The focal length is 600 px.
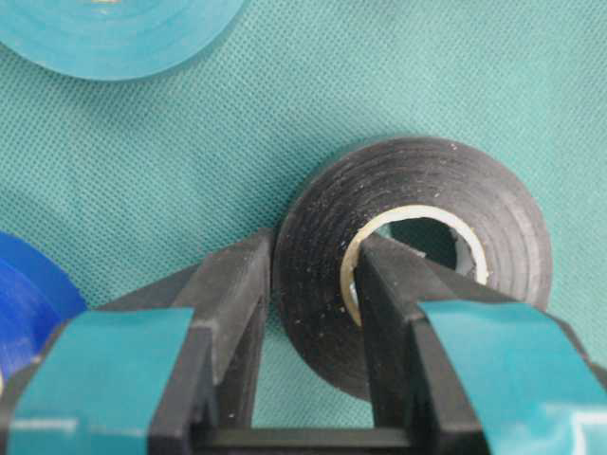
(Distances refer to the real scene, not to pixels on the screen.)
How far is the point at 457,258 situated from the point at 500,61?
2.11 inches

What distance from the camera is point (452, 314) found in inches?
3.46

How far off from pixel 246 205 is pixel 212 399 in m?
0.079

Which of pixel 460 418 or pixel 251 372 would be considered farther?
pixel 251 372

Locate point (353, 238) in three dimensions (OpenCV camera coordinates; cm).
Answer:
(1.4, 0.4, 14.1)

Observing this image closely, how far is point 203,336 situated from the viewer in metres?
0.086

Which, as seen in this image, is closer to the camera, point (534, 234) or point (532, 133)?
point (534, 234)

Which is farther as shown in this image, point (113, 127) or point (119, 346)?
point (113, 127)

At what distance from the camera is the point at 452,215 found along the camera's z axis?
0.139 m

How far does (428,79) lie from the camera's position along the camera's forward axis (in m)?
0.159

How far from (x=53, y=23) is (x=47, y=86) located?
0.023 m

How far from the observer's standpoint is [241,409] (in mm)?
122

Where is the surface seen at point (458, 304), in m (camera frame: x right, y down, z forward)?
(0.025, 0.012, 0.092)

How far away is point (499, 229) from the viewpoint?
0.140 meters

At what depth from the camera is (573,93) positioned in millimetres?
163

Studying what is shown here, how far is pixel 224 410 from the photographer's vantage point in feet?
0.376

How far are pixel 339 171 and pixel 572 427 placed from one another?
0.082 metres
